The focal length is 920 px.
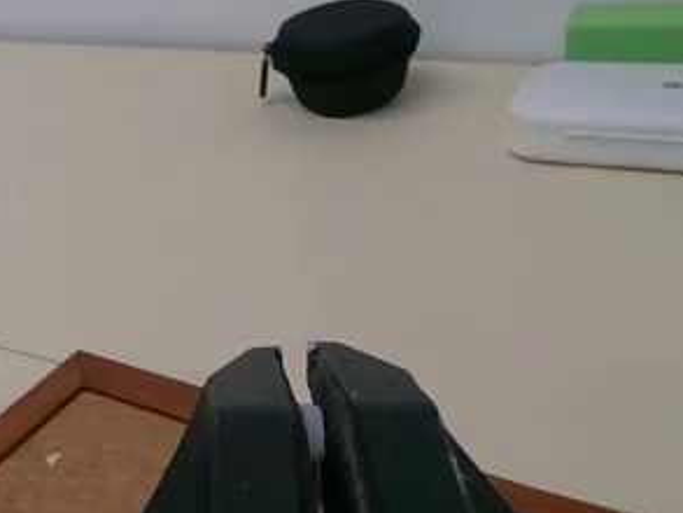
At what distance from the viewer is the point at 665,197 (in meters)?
0.456

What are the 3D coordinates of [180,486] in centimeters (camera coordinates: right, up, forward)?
(-1.3, -1.8, 7.0)

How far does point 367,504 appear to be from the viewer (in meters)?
0.070

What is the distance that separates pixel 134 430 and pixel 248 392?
25.2 centimetres

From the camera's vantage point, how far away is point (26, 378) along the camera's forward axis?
35.6cm

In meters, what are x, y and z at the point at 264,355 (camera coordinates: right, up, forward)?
(-0.008, -0.010, 0.093)

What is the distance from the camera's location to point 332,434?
0.266 ft

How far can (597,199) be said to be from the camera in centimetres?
45.8

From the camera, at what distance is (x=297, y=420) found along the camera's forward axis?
0.252ft

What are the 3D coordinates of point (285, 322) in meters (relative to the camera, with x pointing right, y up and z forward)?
(-0.024, -0.028, 0.382)

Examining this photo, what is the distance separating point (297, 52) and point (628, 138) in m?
0.199

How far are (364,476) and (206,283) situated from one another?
34.7 centimetres

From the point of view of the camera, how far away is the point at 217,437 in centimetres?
7.3

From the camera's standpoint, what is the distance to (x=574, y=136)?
48.6cm

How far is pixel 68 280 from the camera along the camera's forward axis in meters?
0.424
